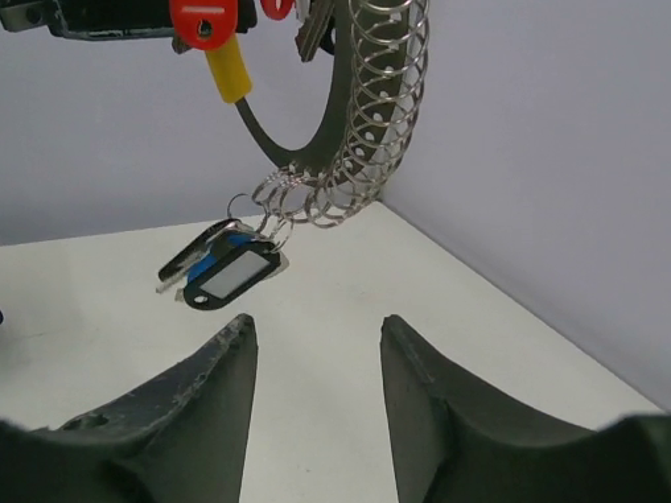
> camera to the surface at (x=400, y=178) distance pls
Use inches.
~40.2 inches
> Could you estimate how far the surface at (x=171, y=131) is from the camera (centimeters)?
~80.5 centimeters
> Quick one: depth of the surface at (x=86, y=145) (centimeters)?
~74.6 centimeters
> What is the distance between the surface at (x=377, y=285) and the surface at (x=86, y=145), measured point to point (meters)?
~0.474 meters
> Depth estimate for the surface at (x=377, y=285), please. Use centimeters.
~76.6 centimeters
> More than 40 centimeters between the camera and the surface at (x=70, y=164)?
yes
